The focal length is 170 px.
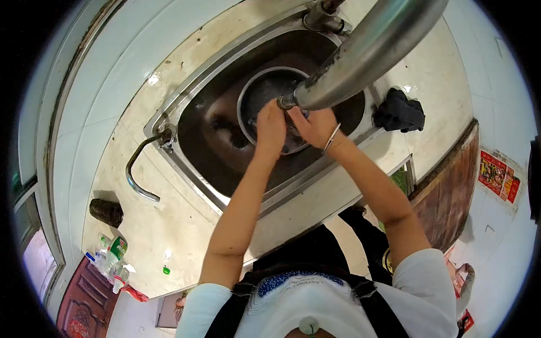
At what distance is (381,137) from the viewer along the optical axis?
0.386 metres

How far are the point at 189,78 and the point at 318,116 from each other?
0.273 metres

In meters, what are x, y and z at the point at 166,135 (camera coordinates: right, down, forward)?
(-0.259, -0.104, 0.335)

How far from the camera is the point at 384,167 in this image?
44.0 cm

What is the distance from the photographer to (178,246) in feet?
1.564

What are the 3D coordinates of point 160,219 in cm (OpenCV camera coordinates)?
(-35.2, 12.0, 42.5)

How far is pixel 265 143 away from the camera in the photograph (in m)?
0.288

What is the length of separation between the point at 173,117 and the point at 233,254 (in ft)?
1.065

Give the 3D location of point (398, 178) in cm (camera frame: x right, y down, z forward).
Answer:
(49.7, -0.3, 59.4)

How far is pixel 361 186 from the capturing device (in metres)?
0.292

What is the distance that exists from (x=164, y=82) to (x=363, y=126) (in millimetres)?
486

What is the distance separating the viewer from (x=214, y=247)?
275 mm

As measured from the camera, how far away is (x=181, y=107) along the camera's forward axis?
324mm

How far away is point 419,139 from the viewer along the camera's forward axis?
40.2 cm

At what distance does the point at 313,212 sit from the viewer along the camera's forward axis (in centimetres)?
46.6

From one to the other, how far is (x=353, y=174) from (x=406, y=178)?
0.431 m
